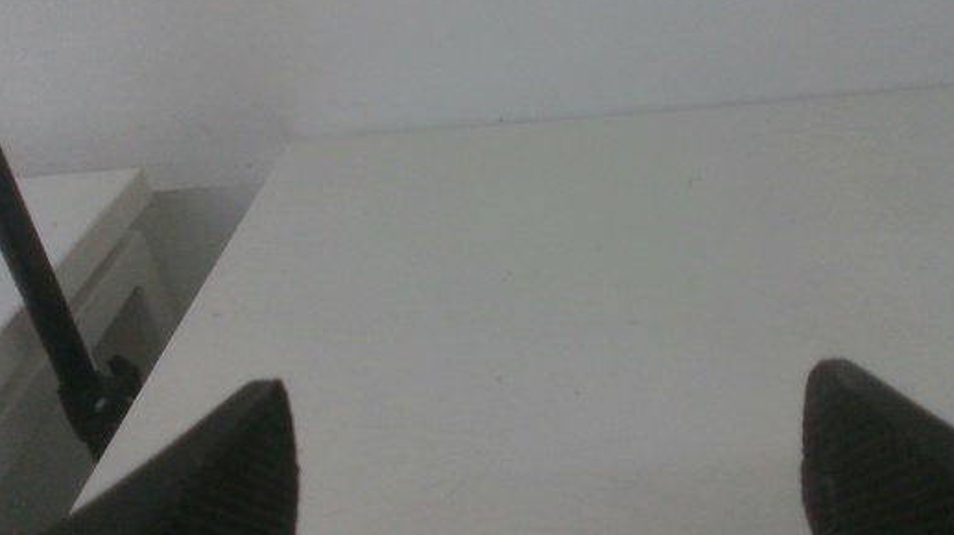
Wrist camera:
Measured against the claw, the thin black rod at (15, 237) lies left.
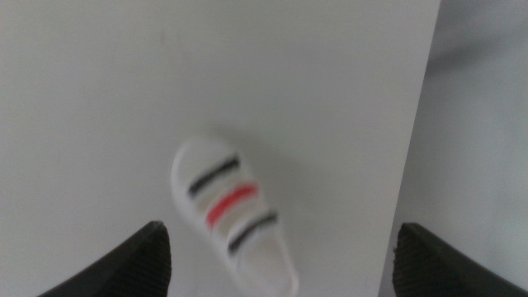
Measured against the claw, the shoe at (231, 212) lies left.
